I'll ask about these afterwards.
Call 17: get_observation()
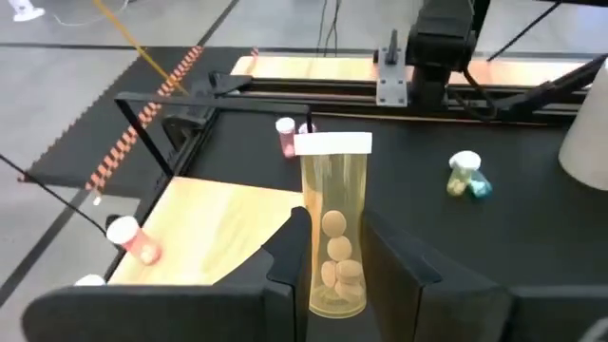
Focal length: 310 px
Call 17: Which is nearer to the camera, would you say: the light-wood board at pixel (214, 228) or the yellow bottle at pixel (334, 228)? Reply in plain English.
Of the light-wood board at pixel (214, 228) and the yellow bottle at pixel (334, 228), the shallower in depth is the yellow bottle.
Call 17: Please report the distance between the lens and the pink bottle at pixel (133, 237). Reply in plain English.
The estimated depth of the pink bottle at pixel (133, 237) from the camera is 29.4 centimetres.
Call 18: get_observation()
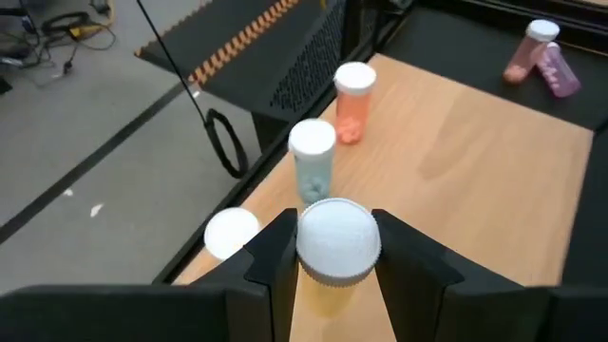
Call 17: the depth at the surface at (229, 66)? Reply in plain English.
The camera is separated from the surface at (229, 66) by 231.5 centimetres.
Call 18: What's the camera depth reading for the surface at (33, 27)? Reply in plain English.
The surface at (33, 27) is at a depth of 194.4 centimetres.
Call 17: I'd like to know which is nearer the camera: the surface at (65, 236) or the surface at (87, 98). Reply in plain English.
Looking at the surface at (65, 236) and the surface at (87, 98), the camera sits closer to the surface at (65, 236).
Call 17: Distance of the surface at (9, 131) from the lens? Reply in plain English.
The surface at (9, 131) is at a depth of 204.1 centimetres.
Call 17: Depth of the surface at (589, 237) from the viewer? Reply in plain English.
The surface at (589, 237) sits 35.5 centimetres from the camera.
